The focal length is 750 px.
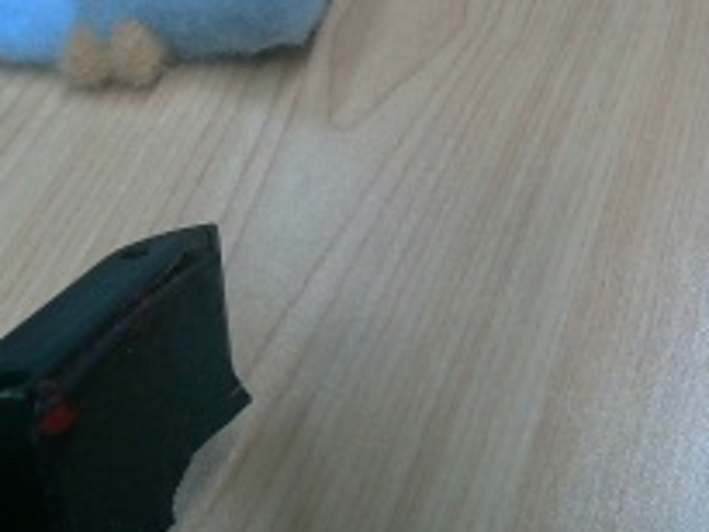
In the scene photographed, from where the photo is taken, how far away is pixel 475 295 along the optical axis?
0.373ft

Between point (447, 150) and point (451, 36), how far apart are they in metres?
0.03

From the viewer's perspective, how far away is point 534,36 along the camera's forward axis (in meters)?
0.14

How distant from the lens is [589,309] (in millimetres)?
109

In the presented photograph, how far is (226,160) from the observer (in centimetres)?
13.3

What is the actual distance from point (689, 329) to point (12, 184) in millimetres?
114

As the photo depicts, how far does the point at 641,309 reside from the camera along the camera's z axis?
0.11 m

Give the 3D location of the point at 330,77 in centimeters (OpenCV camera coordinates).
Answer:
(-0.4, -3.4, 13.9)

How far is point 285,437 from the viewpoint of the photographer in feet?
0.36

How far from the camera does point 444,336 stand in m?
0.11

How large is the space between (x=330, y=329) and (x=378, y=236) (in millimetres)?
17

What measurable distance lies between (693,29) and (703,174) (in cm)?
3.4

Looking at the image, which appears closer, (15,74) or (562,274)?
(562,274)

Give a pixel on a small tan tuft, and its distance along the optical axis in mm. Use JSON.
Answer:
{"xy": [122, 57], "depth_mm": 142}

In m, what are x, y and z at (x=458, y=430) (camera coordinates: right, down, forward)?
(0.015, 0.023, 0.104)

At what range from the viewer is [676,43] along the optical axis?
13.1 centimetres

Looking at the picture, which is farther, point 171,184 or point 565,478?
point 171,184
